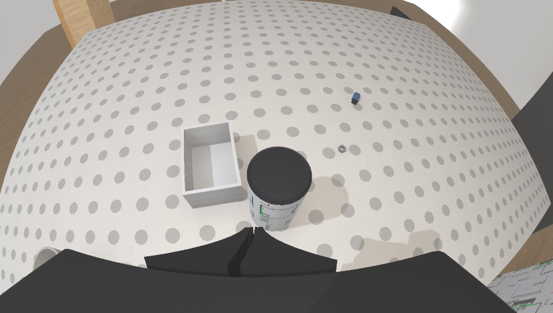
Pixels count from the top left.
whats the distance gripper tips -> the plug
[a] 17 inches [b] 11 inches
-> a
Distance between end-effector fingertips and the nut?
[a] 59 inches [b] 129 inches [c] 27 inches [d] 12 inches
-> d
Does the bin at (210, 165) lie left or right of the jaws?
[a] right [b] left
-> b
Determine the lateral and vertical displacement of the end effector required to align it with the point at (399, 128) in the gripper frame.
[a] right 11 inches, down 2 inches [b] right 11 inches, up 2 inches [c] left 11 inches, down 2 inches [d] left 11 inches, up 2 inches
-> b
